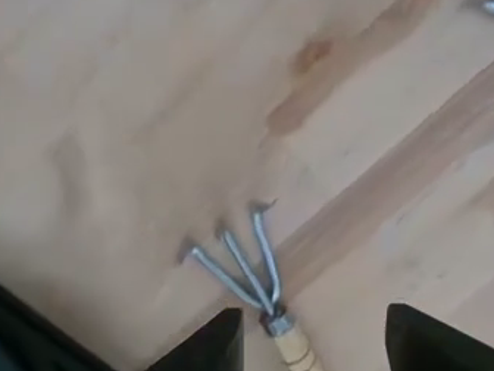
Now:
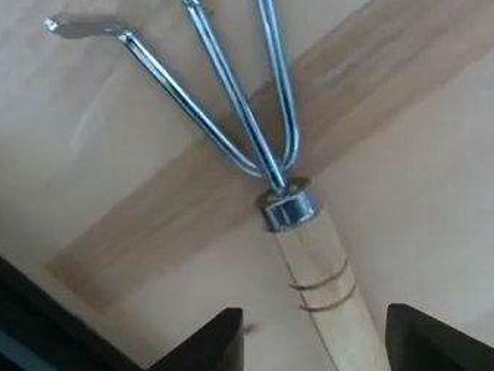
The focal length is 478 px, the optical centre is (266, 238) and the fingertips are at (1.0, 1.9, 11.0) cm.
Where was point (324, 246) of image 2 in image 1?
[298, 339]
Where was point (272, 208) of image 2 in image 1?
[270, 326]
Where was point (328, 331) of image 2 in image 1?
out of view
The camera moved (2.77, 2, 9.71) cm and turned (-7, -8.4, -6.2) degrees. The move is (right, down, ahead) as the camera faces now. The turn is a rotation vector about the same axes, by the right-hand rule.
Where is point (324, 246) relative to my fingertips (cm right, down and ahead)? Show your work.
Match in image 1: (298, 339)
Lens distortion: small
With the camera's turn undone = (298, 339) rotated by (7, 8.4, 6.2) degrees = (360, 287)
Shift in y = 287 - 246 = 41 px
Pixels from centre = 287 - 238 = 49 px
Depth = (focal length · move down - pixels from centre · move ahead) / shift = (478 · 2 - 49 · 9.71) / 41 = (956 - 475.79) / 41 = 480.21 / 41 = 11.7 cm
Right of the camera = (x - centre x) · depth / focal length = (324 - 266) · 11.7 / 478 = 1.4 cm
Down from the camera = (y - centre y) · depth / focal length = (246 - 238) · 11.7 / 478 = 0.2 cm
From the fingertips = (right, down, depth) - fingertips = (1.4, 0.2, 11.7) - (1.0, 1.9, 11.0) = (0.4, -1.7, 0.7) cm
Between the fingers? maybe
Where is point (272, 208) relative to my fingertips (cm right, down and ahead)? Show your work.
Match in image 1: (270, 326)
Lens distortion: small
With the camera's turn undone = (270, 326) rotated by (7, 8.4, 6.2) degrees = (334, 271)
Shift in y = 271 - 208 = 63 px
Pixels from centre = 271 - 238 = 33 px
Depth = (focal length · move down - pixels from centre · move ahead) / shift = (478 · 2 - 33 · 9.71) / 63 = (956 - 320.43) / 63 = 635.57 / 63 = 10.1 cm
Right of the camera = (x - centre x) · depth / focal length = (272 - 266) · 10.1 / 478 = 0.1 cm
Down from the camera = (y - centre y) · depth / focal length = (208 - 238) · 10.1 / 478 = -0.6 cm
From the fingertips = (right, down, depth) - fingertips = (0.1, -0.6, 10.1) - (1.0, 1.9, 11.0) = (-0.9, -2.5, -0.9) cm
Between the fingers? no
